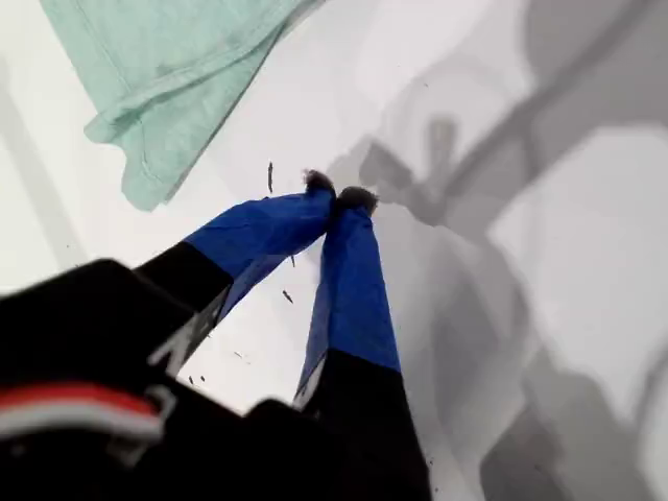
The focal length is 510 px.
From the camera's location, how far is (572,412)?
158mm

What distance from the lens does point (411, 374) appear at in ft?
0.623

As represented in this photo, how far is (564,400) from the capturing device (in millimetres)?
159

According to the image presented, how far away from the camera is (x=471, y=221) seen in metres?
0.166

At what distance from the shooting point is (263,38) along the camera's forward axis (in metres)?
0.202
